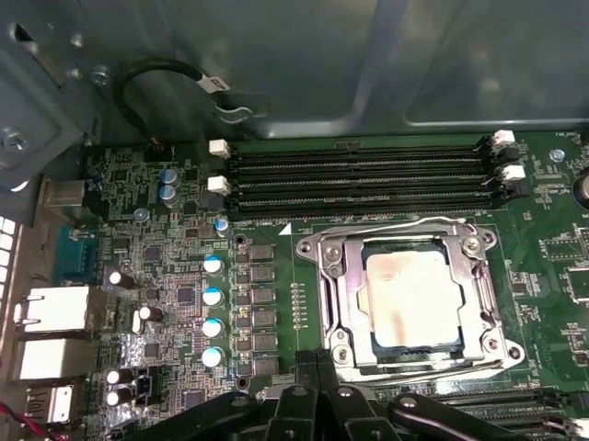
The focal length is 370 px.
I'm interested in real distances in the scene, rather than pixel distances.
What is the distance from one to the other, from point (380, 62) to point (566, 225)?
13.3cm

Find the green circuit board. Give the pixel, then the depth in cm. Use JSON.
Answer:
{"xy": [277, 277], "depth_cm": 17.7}

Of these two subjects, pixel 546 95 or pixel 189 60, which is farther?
pixel 546 95

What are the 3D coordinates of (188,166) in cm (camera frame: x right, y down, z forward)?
(-5.6, -3.1, 19.5)

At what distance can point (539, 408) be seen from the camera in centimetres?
15.9

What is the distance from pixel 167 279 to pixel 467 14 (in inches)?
6.61

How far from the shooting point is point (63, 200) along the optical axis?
159mm

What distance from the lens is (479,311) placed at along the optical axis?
0.17m

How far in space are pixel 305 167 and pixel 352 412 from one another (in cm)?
12.6

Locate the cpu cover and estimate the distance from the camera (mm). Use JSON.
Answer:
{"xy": [480, 292], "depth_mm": 173}

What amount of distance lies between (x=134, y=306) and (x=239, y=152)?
0.301ft

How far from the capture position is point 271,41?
0.14m

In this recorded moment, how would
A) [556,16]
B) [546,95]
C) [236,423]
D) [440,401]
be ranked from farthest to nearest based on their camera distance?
1. [546,95]
2. [440,401]
3. [556,16]
4. [236,423]

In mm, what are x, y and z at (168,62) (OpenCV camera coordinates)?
(-49, -65, 144)

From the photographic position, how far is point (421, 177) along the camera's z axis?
0.641 feet

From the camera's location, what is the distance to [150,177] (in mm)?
192

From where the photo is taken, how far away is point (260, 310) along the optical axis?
6.67 inches

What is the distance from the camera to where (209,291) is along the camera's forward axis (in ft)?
0.54

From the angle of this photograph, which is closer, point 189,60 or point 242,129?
point 189,60
